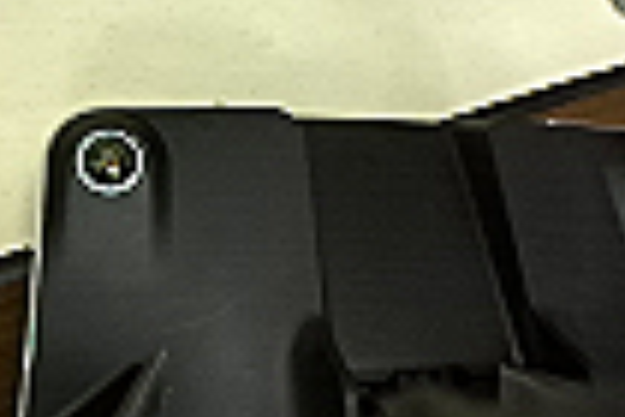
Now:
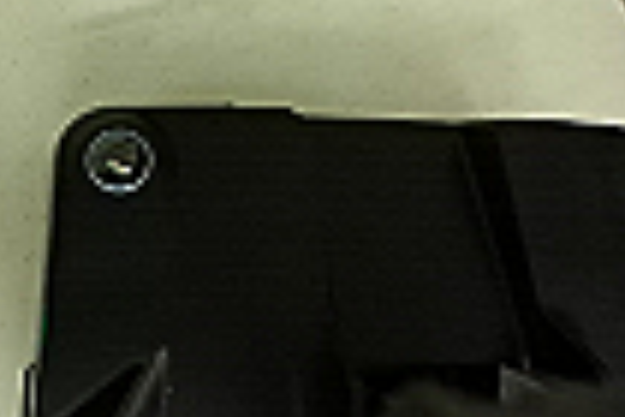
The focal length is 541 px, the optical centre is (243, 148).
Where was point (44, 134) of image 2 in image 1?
[36, 136]
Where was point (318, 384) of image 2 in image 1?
[312, 386]
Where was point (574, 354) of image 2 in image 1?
[567, 355]
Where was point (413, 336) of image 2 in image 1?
[407, 338]
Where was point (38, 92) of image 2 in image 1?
[30, 94]
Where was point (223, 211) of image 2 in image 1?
[216, 212]
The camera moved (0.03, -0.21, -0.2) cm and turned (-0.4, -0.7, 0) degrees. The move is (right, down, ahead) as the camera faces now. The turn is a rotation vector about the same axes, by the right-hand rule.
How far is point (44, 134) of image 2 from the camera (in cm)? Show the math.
Match in image 1: (36, 136)
Lens distortion: small
With the camera's turn undone = (36, 136) rotated by (0.4, 0.7, 0) degrees = (44, 132)
Parallax in y = 132 − 134 = -2 px, too small to triangulate
Depth ≈ 74.8 cm
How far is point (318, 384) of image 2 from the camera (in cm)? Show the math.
Match in image 1: (312, 386)
Lens distortion: small
With the camera's turn undone = (312, 386) rotated by (0.4, 0.7, 0) degrees = (319, 382)
Parallax in y = 382 − 384 = -2 px, too small to triangulate
Depth ≈ 40.8 cm
